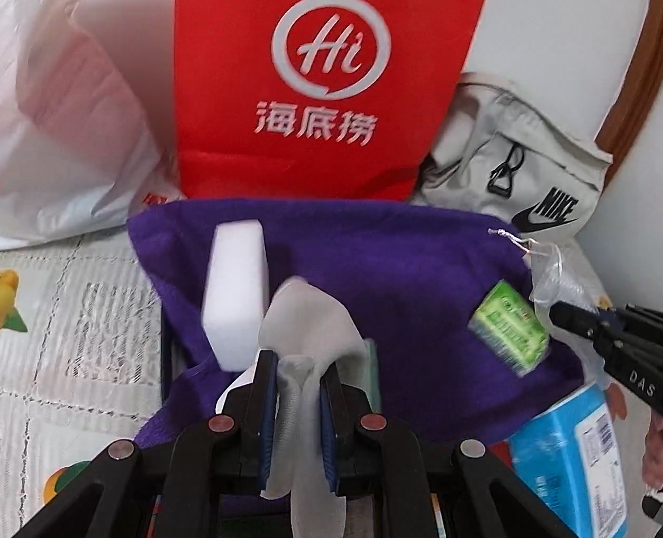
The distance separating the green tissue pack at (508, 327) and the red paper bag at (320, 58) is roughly 25.5 cm.
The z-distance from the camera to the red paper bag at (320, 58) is 20.0 cm.
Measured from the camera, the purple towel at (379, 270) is 27.6 cm away.
